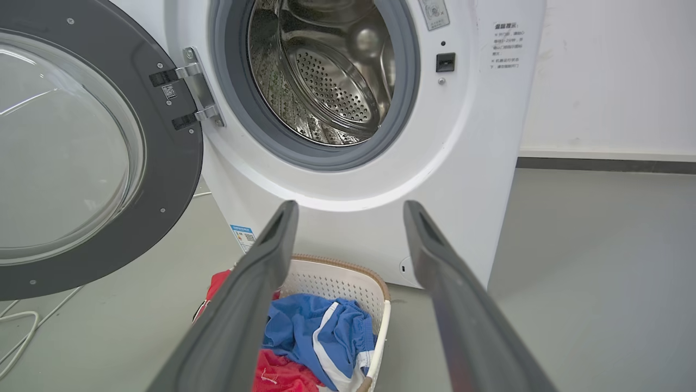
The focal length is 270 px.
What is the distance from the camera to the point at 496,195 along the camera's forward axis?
0.40 meters

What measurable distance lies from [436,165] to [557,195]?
2.114ft

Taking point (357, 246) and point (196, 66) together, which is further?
point (357, 246)

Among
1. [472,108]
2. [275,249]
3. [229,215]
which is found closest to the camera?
[275,249]

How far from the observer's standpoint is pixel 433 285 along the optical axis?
8.3cm

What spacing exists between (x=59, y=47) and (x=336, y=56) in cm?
57.2

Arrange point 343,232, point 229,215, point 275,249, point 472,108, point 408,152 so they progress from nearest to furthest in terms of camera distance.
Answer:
point 275,249
point 472,108
point 408,152
point 343,232
point 229,215

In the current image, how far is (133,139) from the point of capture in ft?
1.36

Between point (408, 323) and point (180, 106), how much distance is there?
59.9 cm

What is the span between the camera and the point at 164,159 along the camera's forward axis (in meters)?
0.46

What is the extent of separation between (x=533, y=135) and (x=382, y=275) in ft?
2.29

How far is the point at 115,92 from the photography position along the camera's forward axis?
0.38 m

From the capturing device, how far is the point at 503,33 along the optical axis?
28.3cm

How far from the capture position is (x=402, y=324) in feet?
1.84

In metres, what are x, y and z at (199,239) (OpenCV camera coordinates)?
(-0.499, 0.159, 0.908)

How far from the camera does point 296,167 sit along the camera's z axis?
52.2 centimetres

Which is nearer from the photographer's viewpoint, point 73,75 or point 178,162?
point 73,75

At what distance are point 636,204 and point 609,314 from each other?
412 millimetres

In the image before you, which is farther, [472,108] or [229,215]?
[229,215]

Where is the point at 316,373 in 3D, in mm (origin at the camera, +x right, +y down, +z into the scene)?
(-49, 296, 433)

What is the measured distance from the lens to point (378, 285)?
48.1 centimetres

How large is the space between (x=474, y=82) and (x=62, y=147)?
557mm

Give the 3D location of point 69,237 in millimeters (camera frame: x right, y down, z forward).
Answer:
(-428, 70, 398)
